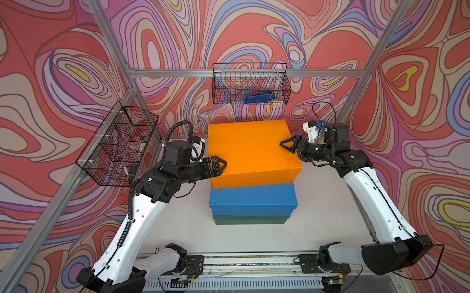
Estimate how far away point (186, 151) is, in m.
0.481
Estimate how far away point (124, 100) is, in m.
0.868
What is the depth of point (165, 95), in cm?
102.4
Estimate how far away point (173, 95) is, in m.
1.028
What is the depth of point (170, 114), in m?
1.121
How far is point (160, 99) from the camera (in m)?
1.047
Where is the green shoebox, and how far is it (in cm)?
(219, 219), 80.3 cm
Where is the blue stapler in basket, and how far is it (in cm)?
(269, 96), 87.9 cm
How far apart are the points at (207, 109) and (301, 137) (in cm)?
66.0
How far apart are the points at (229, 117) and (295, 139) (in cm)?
60.8
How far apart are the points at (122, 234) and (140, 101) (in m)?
0.848
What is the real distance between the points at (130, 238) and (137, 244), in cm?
2.4
